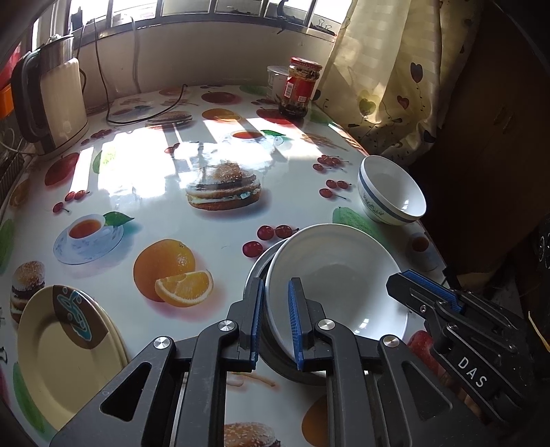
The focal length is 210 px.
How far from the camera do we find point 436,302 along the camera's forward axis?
0.303 ft

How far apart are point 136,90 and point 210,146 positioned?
1.269ft

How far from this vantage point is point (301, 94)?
362 mm

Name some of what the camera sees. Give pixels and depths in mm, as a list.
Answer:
- white ceramic deep plate [339, 275]: 157 mm

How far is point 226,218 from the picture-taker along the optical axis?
0.741 ft

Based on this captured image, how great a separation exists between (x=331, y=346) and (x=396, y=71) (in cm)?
74.7

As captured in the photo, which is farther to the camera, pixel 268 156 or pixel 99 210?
pixel 268 156

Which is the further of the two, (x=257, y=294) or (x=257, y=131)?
(x=257, y=131)

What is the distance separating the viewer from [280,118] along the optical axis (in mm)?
400

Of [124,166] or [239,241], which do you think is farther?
[124,166]

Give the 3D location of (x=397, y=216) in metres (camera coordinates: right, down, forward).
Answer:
(0.147, -0.017, 0.217)

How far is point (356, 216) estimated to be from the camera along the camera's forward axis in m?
0.273

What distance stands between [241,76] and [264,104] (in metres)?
0.171

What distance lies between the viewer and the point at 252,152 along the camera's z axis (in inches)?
11.96

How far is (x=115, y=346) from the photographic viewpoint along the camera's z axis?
4.06 inches

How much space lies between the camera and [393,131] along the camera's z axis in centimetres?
52.3

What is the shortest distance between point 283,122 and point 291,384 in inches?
16.69

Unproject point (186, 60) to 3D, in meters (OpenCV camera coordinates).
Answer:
(-0.228, -0.450, 0.386)
